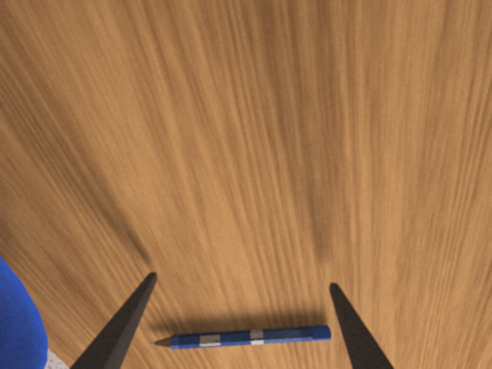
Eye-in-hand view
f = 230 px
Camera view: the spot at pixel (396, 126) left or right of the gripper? right
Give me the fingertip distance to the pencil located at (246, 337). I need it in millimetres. 45
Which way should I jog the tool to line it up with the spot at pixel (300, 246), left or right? right
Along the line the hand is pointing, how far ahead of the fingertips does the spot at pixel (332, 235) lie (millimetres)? 5
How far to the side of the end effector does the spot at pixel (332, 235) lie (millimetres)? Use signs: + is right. +41
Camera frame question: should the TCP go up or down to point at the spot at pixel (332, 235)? up
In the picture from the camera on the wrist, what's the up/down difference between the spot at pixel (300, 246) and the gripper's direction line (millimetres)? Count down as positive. -18
